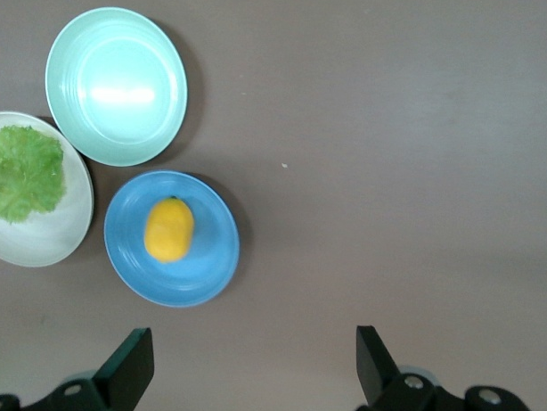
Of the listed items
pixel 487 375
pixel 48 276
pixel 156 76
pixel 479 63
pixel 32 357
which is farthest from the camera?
pixel 32 357

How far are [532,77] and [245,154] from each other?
0.35 m

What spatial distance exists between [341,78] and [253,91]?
0.11 m

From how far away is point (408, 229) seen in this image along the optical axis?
0.45m

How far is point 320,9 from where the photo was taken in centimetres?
41.3

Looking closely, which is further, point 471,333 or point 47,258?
point 47,258

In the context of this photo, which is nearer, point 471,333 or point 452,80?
point 452,80

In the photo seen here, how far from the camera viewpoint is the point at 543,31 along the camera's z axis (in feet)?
1.25

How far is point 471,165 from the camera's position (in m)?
0.42

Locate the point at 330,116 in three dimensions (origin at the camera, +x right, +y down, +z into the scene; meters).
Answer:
(0.073, -0.113, 0.437)

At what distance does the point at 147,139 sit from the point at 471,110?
0.41m

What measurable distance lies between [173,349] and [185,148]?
1.045 ft

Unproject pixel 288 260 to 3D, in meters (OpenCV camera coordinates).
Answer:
(0.021, 0.078, 0.487)

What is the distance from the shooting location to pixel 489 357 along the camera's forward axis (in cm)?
47.0

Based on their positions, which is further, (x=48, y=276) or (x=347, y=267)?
(x=48, y=276)

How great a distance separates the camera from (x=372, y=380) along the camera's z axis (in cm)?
12.1

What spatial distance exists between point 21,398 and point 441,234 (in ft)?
2.50

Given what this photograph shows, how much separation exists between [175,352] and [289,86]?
438 mm

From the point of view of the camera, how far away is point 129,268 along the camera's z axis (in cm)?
51.2

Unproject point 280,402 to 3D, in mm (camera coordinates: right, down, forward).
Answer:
(11, 311, 539)

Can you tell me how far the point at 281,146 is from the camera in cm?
45.5

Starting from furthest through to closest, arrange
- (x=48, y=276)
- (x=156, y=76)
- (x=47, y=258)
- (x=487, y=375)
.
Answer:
(x=48, y=276) → (x=47, y=258) → (x=487, y=375) → (x=156, y=76)

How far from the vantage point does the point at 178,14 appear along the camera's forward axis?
44.0 centimetres
